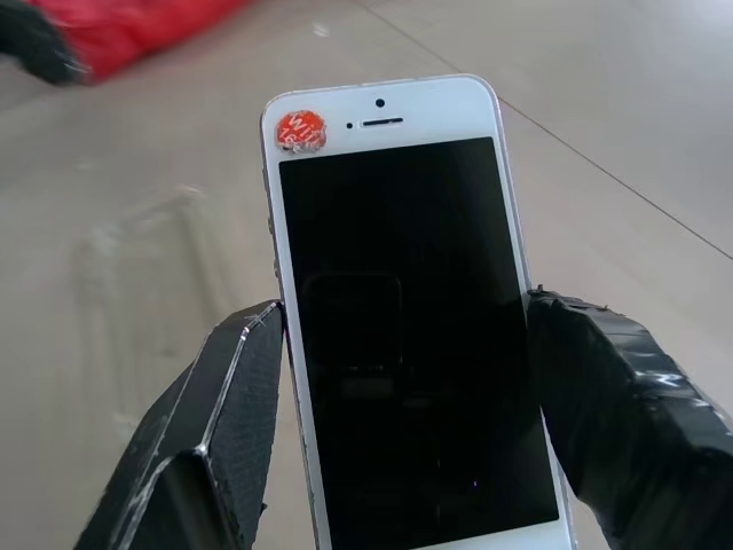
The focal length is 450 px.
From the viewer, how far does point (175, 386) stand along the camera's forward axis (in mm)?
67

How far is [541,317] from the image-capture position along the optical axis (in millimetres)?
93

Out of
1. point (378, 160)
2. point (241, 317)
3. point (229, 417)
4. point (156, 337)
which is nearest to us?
point (229, 417)

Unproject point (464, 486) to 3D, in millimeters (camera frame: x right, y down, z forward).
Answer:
(22, 44, 94)

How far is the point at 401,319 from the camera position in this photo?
10.0cm

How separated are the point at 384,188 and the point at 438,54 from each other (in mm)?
243

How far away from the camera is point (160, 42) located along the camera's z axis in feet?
1.010

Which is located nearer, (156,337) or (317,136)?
(317,136)

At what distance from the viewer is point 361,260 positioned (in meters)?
0.104

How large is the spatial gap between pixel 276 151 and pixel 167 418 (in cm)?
6.9

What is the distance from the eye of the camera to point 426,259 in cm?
10.3

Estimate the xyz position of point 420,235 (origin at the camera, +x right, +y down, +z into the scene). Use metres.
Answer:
(0.014, -0.009, 0.105)

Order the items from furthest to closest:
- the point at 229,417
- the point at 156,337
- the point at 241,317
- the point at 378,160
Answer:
the point at 156,337 → the point at 378,160 → the point at 241,317 → the point at 229,417

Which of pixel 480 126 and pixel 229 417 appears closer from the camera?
pixel 229 417

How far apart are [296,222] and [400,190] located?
0.085ft

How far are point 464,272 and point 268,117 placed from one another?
2.36 inches

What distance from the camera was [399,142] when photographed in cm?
11.0

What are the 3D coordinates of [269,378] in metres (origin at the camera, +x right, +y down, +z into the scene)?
(-0.018, 0.021, 0.091)

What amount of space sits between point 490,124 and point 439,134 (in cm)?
1.3

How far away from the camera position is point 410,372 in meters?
0.098

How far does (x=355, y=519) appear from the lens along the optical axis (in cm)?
9.3

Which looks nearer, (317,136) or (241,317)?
(241,317)

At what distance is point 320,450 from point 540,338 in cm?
5.2
